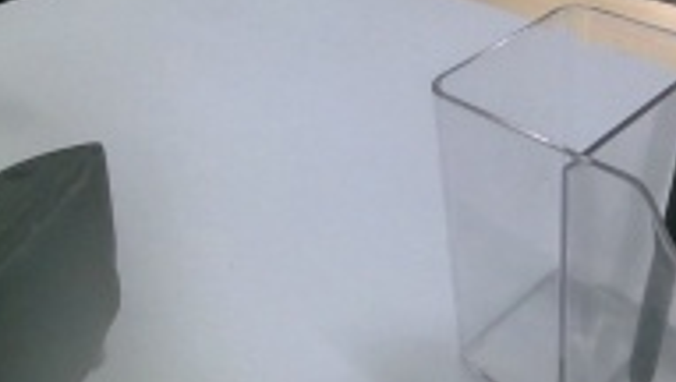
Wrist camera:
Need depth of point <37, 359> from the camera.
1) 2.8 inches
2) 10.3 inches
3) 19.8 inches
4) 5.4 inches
1

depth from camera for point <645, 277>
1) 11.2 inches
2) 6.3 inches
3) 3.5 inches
2

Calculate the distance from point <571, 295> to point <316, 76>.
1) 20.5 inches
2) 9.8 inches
2

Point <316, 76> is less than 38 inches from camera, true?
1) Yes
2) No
1

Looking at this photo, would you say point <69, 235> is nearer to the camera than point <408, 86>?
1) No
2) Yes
2

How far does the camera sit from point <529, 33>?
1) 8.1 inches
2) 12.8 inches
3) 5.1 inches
1

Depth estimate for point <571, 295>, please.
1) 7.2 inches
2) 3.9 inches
1

